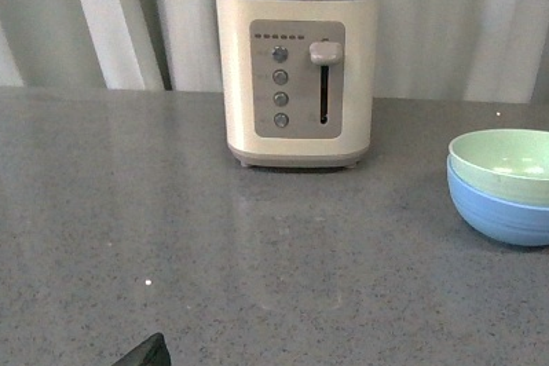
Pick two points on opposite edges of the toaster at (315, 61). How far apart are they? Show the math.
Actual size ≈ 14.2 cm
Opposite edges: (222, 61), (373, 61)
Size in pixels = 373 - 222 = 151 px
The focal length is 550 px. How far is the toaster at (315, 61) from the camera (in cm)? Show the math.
Distance from the camera = focal length * actual size / size in pixels = 550 * 14.2 / 151 = 51.7 cm
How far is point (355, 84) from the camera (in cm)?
51.6
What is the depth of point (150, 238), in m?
0.466
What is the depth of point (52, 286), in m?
0.405
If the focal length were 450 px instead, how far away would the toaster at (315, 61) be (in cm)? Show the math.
Distance from the camera = focal length * actual size / size in pixels = 450 * 14.2 / 151 = 42.3 cm
